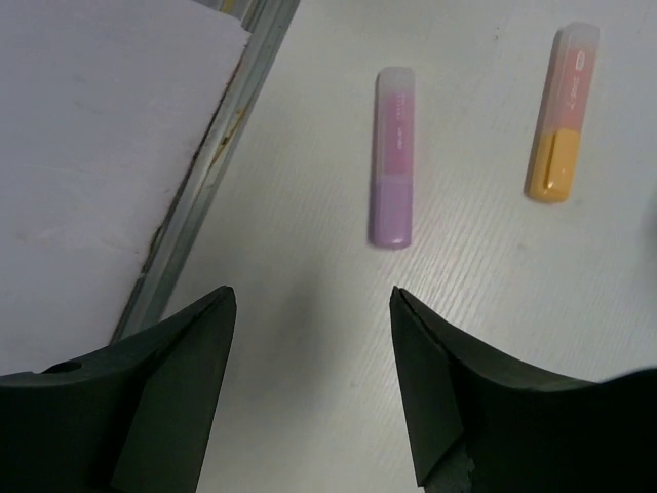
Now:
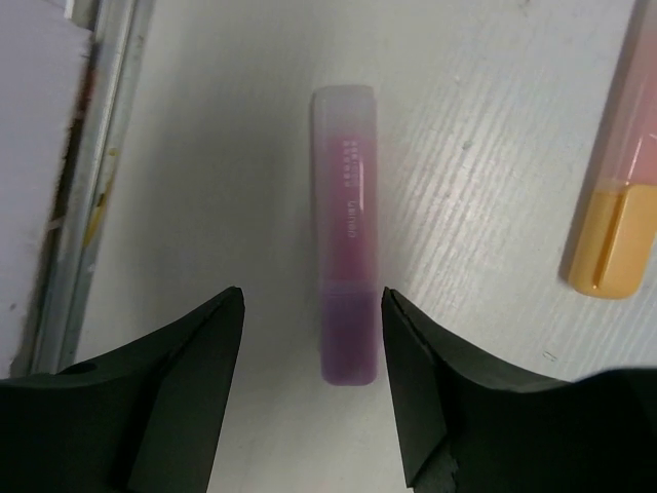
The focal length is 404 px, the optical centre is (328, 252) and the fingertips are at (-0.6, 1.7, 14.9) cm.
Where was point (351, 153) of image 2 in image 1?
[401, 101]
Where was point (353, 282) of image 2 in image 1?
[399, 176]
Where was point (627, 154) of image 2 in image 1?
[557, 113]
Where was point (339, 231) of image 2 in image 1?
[392, 145]
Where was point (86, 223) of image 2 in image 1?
[215, 151]
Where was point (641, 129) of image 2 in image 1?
[563, 100]
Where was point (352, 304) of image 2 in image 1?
[397, 189]
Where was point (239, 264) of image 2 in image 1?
[324, 171]
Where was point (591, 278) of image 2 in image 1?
[542, 185]
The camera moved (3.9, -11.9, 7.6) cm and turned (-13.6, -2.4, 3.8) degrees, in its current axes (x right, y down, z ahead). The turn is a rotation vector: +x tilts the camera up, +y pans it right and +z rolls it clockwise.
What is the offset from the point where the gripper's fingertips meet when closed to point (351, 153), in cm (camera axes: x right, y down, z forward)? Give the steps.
Same point in image 1: (401, 101)
Lens distortion: small
With the camera's turn undone = (401, 101) rotated by (13.6, 2.4, -3.8) degrees = (415, -30)
Shift in y = -30 - 153 = -183 px
Pixels from centre = -30 - 252 = -282 px
Depth = (focal length × move down - pixels from centre × move ahead) / shift = (404 × (-11.9) - (-282) × 7.6) / (-183) = (-4807.6 - (-2143.2)) / (-183) = -2664.4 / (-183) = 14.6 cm
Right of the camera = (x - centre x) × depth / focal length = (351 - 328) × 14.6 / 404 = 0.8 cm
Down from the camera = (y - centre y) × depth / focal length = (153 - 252) × 14.6 / 404 = -3.6 cm
Offset = (right, down, depth) - fingertips = (0.8, -3.6, 14.6) - (-0.6, 1.7, 14.9) = (1.4, -5.3, -0.3) cm
Would closing now pinch that exact spot? no
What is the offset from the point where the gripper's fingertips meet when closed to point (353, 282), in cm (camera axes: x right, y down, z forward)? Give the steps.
Same point in image 1: (399, 176)
Lens distortion: small
With the camera's turn undone = (399, 176) rotated by (13.6, 2.4, -3.8) degrees = (414, 63)
Shift in y = 63 - 282 = -219 px
Pixels from centre = 63 - 252 = -189 px
Depth = (focal length × move down - pixels from centre × move ahead) / shift = (404 × (-11.9) - (-189) × 7.6) / (-219) = (-4807.6 - (-1436.4)) / (-219) = -3371.2 / (-219) = 15.4 cm
Right of the camera = (x - centre x) × depth / focal length = (353 - 328) × 15.4 / 404 = 1.0 cm
Down from the camera = (y - centre y) × depth / focal length = (282 - 252) × 15.4 / 404 = 1.1 cm
Offset = (right, down, depth) - fingertips = (1.0, 1.1, 15.4) - (-0.6, 1.7, 14.9) = (1.6, -0.6, 0.5) cm
Would closing now pinch that exact spot? maybe
